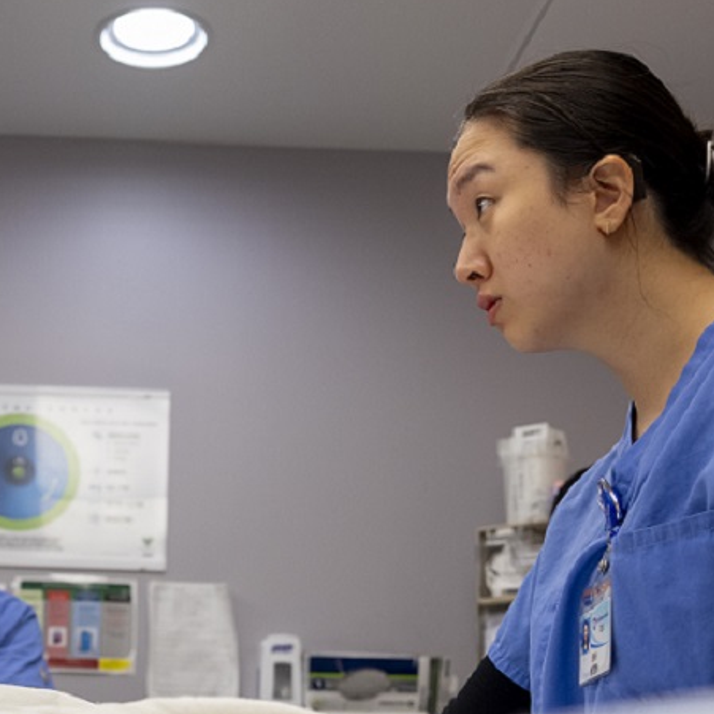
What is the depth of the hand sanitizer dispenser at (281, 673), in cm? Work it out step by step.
Edges: (281, 633), (281, 702)
Physical size ≈ 18.2 cm
Size in the image = 702 − 633 = 69 px
Focal length ≈ 1410 px
Depth = focal length × physical size / size in the image = 1410 × 18.2 / 69 = 371.9 cm
